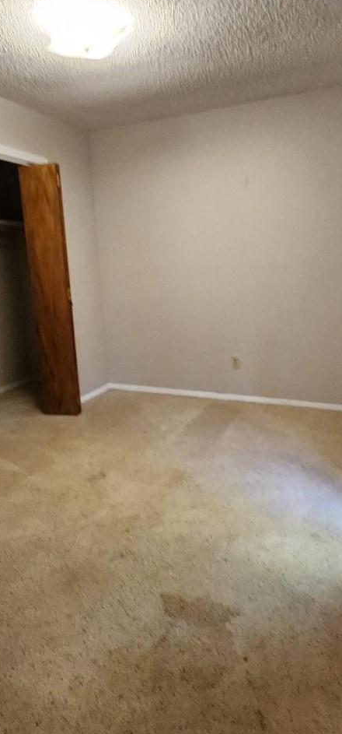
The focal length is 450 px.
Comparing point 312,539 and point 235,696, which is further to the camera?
point 312,539

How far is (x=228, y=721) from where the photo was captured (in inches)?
51.1

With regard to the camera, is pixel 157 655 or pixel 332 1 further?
pixel 332 1

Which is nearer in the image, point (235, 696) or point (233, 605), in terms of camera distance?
point (235, 696)

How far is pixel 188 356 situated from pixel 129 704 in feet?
10.2

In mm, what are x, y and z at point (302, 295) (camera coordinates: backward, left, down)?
(-3709, -1082, -588)

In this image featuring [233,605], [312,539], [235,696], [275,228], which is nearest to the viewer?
[235,696]

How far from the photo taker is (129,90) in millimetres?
3208

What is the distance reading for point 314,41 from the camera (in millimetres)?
2601

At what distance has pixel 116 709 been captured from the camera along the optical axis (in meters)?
1.35

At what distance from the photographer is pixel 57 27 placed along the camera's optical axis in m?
2.12

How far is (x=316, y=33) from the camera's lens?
2498 mm

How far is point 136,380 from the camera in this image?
458 centimetres

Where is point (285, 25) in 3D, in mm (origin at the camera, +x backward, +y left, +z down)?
(-2383, -610, -1813)

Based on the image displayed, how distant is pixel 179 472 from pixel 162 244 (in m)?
2.20

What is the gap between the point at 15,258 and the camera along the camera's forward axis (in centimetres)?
494

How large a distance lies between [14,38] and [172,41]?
842 millimetres

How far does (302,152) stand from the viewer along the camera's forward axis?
3493mm

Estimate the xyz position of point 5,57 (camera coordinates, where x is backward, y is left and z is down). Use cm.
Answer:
(-259, 94, -177)

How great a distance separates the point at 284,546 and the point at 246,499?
1.46 feet

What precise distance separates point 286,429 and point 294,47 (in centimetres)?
248

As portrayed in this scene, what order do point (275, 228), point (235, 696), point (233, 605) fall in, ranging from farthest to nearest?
point (275, 228), point (233, 605), point (235, 696)

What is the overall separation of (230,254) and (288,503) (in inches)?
88.4
